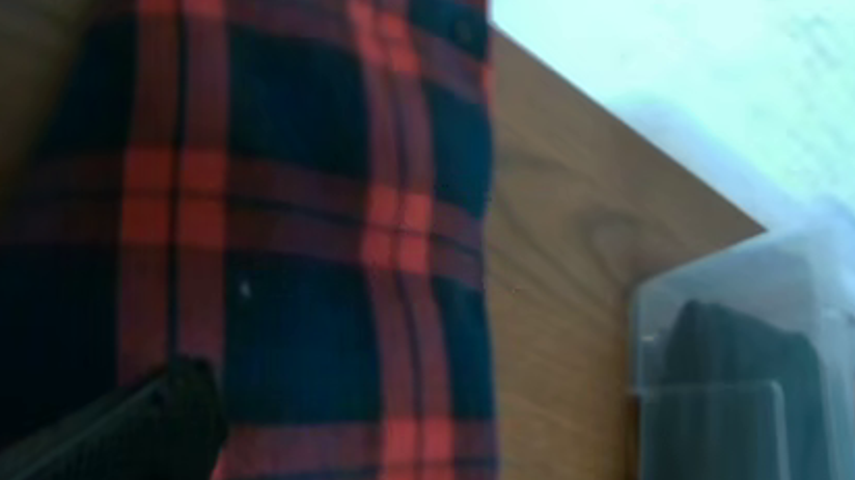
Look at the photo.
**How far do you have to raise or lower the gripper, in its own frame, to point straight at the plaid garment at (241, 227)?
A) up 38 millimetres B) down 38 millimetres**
B

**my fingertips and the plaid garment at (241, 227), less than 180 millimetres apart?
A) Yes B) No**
A

